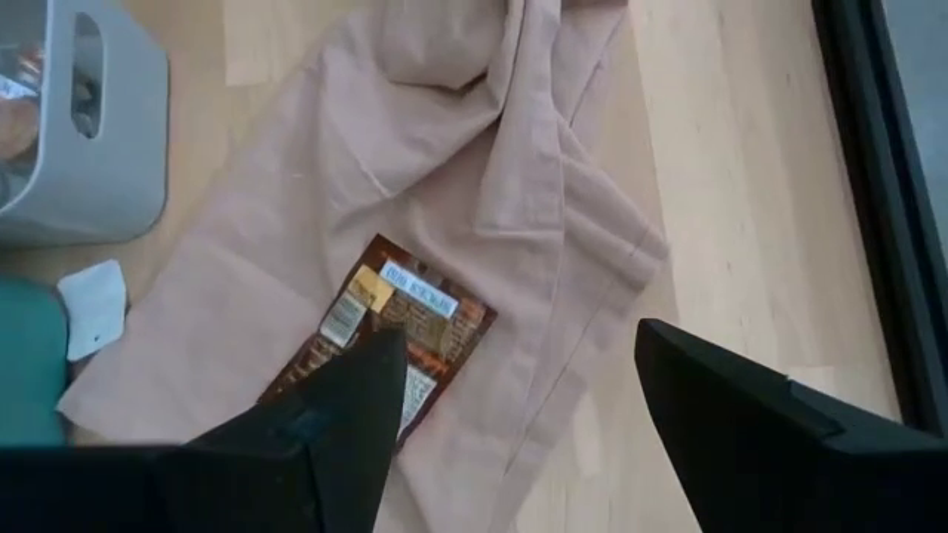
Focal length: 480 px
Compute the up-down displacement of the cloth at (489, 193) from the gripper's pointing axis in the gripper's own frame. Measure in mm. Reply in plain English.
Relative to where the jaws point in the wrist view, the cloth at (489, 193) is 4 millimetres up.
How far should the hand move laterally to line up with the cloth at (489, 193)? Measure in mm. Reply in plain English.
To be in line with the cloth at (489, 193), the fingertips should slide 3 millimetres left.
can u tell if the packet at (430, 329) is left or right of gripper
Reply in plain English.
The packet at (430, 329) is positioned to the gripper's left.
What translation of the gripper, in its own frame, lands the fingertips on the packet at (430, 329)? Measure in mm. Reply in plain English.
In the end effector's own frame, reaching the packet at (430, 329) takes a move of 32 millimetres left, 58 millimetres down and 117 millimetres forward.
